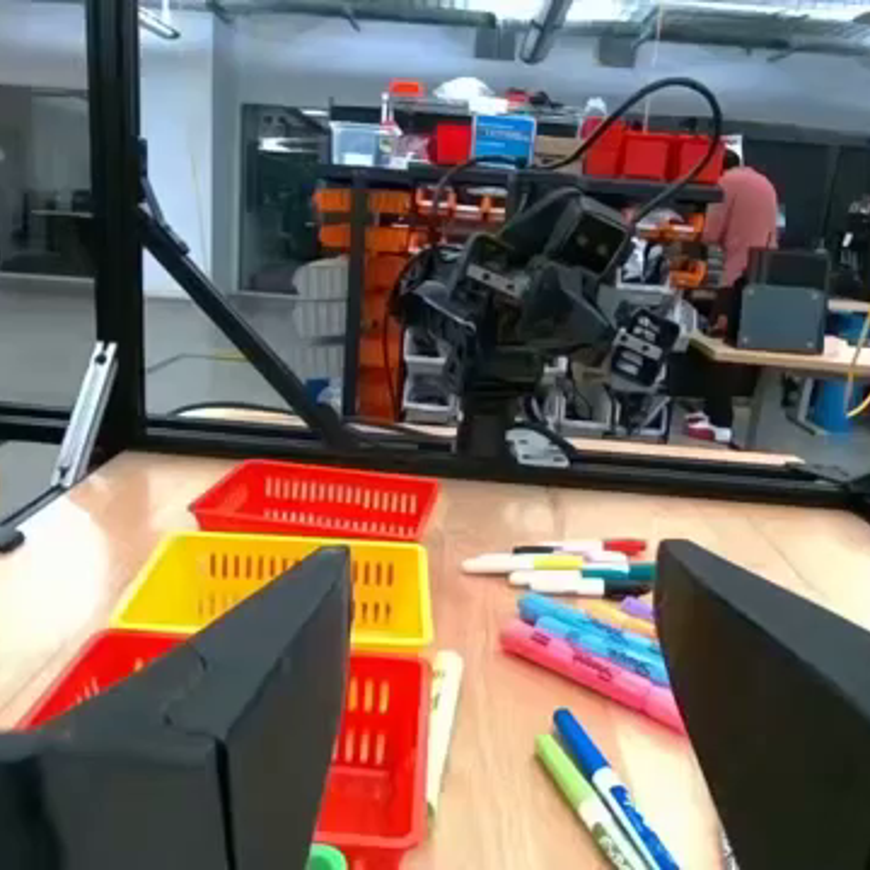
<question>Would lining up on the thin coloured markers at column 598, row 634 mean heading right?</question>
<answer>Yes.</answer>
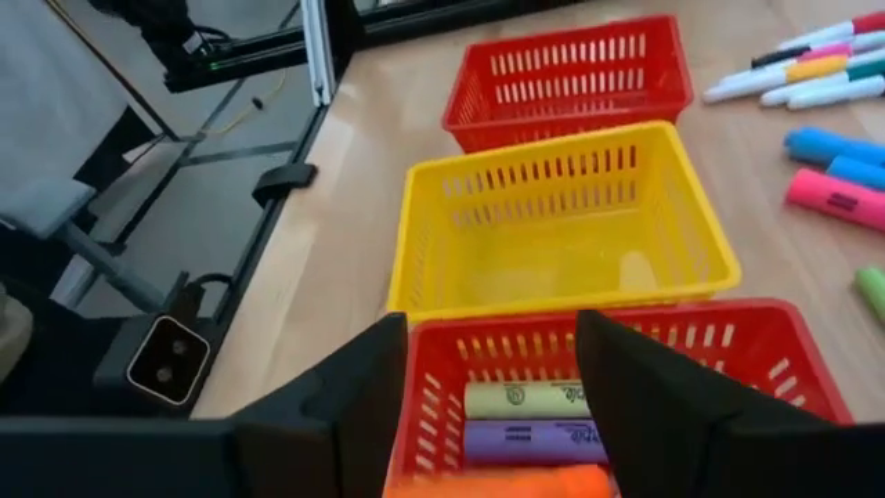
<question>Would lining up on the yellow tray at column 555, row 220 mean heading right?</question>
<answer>Yes.</answer>
